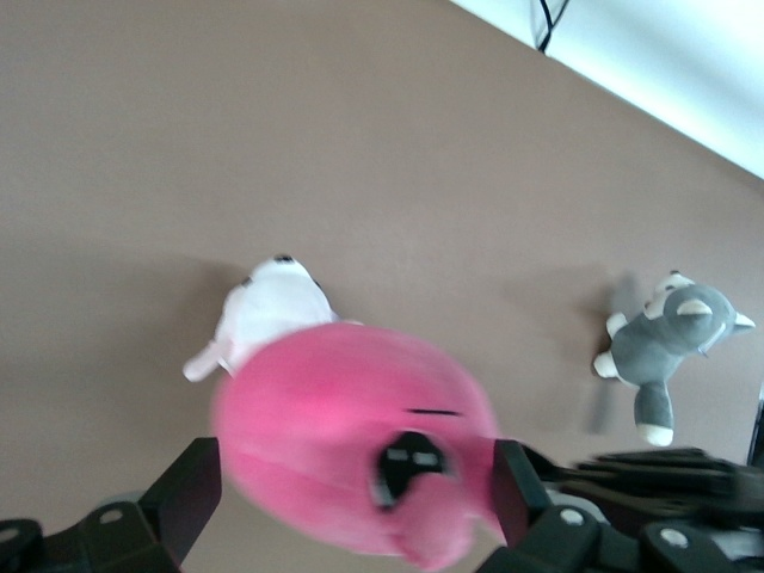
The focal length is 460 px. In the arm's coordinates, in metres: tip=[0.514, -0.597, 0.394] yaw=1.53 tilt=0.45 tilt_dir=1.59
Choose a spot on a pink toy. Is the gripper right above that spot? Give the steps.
Pink toy: pixel (353, 430)
Going straight down, the gripper lands at: (356, 466)
Gap right in the image: about 0.000 m
Gap up in the image: about 0.013 m
Image right, in the arm's axes = (cos(yaw), sin(yaw)) = (cos(1.53), sin(1.53)) = (0.041, 0.999)
Image up, in the arm's axes = (-sin(yaw), cos(yaw)) = (-0.999, 0.041)
Move = gap right * image right + gap up * image up = 0.000 * (0.041, 0.999) + 0.013 * (-0.999, 0.041) = (-0.013, 0.001) m
Target = tip + move = (0.514, -0.597) + (-0.013, 0.001) = (0.501, -0.596) m
Distance to move = sqrt((-0.013)^2 + 0.001^2) = 0.013 m
Lined up (within 0.02 m)? 0.013 < 0.02, so yes
